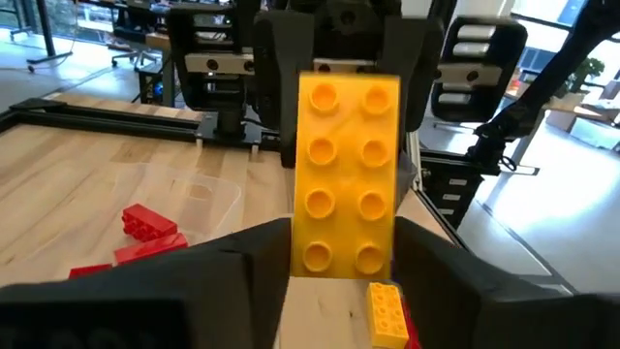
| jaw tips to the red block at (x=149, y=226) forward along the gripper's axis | 208 mm |
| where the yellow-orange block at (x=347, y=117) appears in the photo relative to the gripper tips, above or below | above |
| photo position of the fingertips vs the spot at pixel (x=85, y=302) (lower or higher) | higher |
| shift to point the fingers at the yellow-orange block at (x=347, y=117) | right 1 mm and up 39 mm |
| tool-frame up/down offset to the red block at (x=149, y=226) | down 112 mm |
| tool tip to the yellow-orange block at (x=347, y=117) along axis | 5 mm |
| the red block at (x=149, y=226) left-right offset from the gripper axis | left 191 mm |
